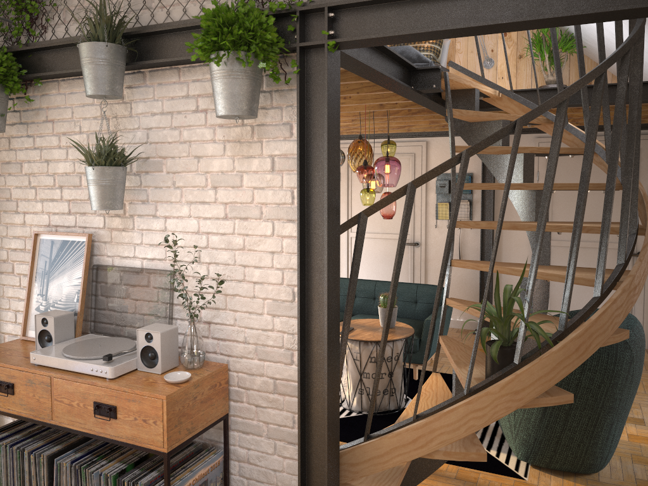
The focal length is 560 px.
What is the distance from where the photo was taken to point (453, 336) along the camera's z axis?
21.5 feet

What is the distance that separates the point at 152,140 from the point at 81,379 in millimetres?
1139

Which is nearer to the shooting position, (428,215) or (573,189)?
(573,189)

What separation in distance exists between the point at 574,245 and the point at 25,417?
8.48 feet

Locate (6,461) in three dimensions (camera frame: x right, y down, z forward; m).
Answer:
(-1.50, 1.15, 2.65)

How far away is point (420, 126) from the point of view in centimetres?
605

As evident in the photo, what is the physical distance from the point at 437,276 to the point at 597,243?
1842mm

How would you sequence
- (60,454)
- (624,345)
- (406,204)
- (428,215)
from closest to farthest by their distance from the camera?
(406,204)
(60,454)
(624,345)
(428,215)

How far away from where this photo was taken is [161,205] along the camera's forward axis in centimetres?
274

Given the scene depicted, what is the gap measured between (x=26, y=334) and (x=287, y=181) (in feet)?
5.66

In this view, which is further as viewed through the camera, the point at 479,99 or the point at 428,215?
the point at 428,215

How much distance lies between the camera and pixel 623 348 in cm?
325

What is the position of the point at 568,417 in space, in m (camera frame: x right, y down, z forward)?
(1.45, 1.17, 3.32)

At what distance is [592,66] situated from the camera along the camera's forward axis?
6.10 m

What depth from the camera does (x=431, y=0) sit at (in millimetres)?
2090

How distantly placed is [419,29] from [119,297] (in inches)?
76.4

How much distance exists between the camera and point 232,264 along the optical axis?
2582 millimetres

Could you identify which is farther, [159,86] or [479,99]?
[479,99]

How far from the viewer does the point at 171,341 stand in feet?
8.19

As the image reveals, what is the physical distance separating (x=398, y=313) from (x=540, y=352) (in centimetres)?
327

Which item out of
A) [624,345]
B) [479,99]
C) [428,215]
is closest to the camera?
[624,345]

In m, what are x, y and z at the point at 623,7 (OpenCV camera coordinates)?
(0.95, -0.67, 1.79)

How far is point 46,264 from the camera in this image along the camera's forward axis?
300 centimetres
